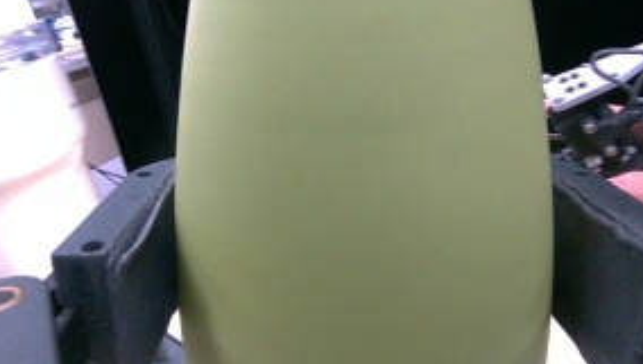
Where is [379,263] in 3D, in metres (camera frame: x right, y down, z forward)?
(0.008, 0.011, 0.068)

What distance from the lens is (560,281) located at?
0.089 m

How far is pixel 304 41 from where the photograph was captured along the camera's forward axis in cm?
6.4

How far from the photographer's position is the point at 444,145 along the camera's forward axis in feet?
0.217

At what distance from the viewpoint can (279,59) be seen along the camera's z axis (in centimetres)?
6.5

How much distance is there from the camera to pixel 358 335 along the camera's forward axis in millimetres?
70

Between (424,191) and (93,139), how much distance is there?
71.11 inches

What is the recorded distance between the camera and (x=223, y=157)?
0.234ft

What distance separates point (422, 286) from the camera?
6.9cm

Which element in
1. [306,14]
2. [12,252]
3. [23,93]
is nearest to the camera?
[306,14]

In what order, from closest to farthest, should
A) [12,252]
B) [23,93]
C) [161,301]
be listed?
[161,301] < [23,93] < [12,252]

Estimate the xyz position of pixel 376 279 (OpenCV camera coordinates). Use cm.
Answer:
(0.8, 1.3, 6.8)

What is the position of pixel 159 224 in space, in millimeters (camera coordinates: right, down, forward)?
(-27, 7, 83)

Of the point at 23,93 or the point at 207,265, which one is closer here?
the point at 207,265

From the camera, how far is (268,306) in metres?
0.072

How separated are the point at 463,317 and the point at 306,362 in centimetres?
2.3

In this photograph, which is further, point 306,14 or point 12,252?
point 12,252

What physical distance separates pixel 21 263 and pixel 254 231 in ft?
0.804

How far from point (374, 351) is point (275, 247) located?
0.020 m

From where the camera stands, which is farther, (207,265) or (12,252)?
(12,252)

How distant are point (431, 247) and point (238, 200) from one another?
0.091 ft

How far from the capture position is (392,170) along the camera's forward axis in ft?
0.214
